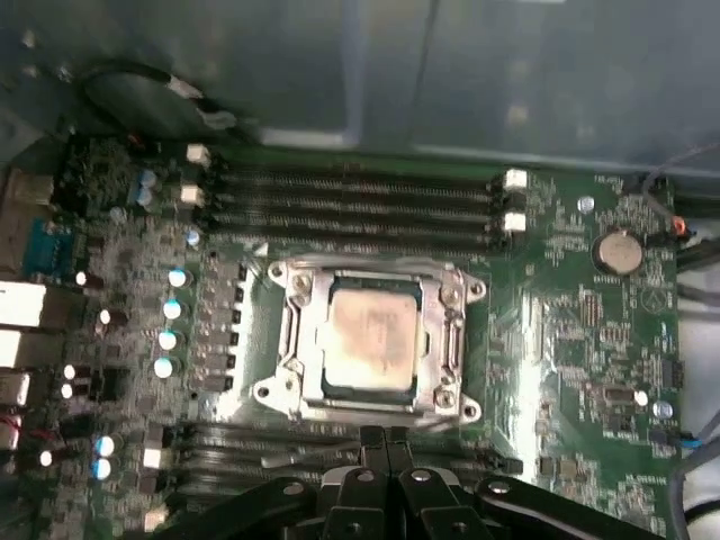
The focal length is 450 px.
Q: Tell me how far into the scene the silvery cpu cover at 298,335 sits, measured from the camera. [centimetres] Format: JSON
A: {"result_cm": 20.3}
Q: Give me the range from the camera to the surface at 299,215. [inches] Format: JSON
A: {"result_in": 8.5}
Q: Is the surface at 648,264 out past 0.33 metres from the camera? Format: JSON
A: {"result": false}
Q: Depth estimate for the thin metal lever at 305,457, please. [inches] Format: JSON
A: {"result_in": 7.7}
